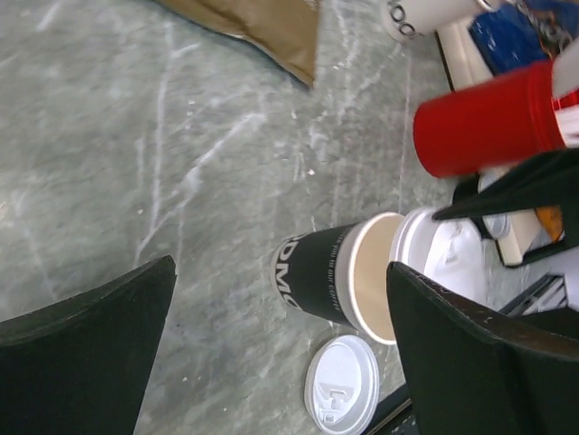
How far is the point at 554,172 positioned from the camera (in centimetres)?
20.5

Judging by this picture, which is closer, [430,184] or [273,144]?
[273,144]

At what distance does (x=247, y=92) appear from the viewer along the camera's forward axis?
1.059 ft

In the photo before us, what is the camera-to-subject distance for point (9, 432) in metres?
0.07

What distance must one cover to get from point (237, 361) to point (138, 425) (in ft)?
0.27

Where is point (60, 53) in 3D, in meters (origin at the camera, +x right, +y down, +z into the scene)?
(-0.146, -0.104, 0.238)

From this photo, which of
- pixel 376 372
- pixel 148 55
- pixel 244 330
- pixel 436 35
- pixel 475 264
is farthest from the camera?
pixel 436 35

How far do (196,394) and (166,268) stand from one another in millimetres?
174

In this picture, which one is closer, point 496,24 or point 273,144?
point 273,144

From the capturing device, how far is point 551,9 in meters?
0.58

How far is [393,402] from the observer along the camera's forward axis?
0.41 meters

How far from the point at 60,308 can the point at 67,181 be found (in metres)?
0.17

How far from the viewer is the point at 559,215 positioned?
61.7cm

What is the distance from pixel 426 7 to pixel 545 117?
172 mm

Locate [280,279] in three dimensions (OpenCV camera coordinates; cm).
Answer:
(-0.7, 5.3, 31.6)

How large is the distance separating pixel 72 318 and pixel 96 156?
7.51 inches

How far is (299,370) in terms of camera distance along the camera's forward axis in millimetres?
335

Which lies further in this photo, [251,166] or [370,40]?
[370,40]

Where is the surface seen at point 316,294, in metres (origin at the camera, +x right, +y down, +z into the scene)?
(0.019, 0.055, 0.267)

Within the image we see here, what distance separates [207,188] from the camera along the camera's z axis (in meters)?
0.29

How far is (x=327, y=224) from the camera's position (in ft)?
1.21

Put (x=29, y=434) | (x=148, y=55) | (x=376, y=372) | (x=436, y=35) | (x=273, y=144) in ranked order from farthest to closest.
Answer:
(x=436, y=35), (x=376, y=372), (x=273, y=144), (x=148, y=55), (x=29, y=434)

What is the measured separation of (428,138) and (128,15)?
34.7 cm
